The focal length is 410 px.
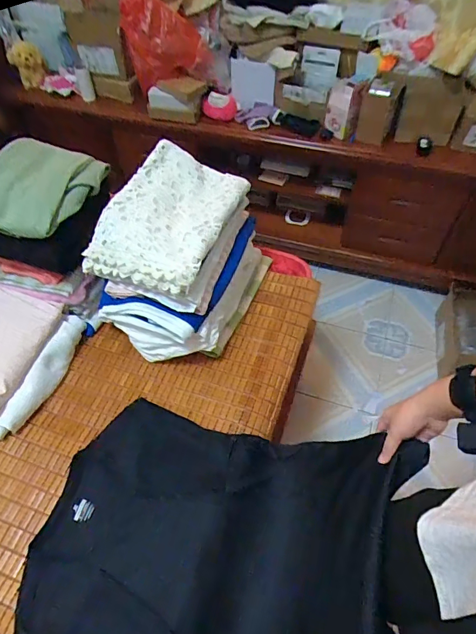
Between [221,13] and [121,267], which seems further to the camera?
[221,13]

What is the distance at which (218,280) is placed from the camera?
82.2cm

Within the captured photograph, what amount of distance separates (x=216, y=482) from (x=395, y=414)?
32.0 centimetres

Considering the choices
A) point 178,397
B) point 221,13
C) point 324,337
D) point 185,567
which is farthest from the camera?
point 324,337

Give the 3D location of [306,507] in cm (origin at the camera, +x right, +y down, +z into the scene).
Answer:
(10.9, 30.3, 65.9)

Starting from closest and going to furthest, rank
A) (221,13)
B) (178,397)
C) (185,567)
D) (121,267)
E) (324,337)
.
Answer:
(185,567)
(121,267)
(178,397)
(221,13)
(324,337)

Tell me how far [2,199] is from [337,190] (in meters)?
1.169

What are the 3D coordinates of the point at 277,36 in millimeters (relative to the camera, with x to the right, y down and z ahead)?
(116, -824, 1216)

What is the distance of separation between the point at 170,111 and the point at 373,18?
0.673 metres

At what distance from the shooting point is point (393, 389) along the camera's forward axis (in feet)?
4.611

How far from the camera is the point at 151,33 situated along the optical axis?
1.119 metres

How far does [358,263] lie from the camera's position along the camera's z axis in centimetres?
166.9

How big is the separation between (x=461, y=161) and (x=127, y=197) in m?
1.108

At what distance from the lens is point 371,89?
4.084 ft

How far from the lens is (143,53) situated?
45.68 inches

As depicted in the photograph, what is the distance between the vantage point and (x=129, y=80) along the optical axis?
4.153ft

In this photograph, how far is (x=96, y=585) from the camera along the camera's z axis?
642 millimetres

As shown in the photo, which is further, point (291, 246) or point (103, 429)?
point (291, 246)

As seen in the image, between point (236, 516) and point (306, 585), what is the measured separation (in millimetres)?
141

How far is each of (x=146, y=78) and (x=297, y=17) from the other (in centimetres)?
45.9

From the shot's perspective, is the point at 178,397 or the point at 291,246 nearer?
the point at 178,397

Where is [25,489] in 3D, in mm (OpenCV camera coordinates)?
(-380, 308, 737)

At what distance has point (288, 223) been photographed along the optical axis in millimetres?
1734
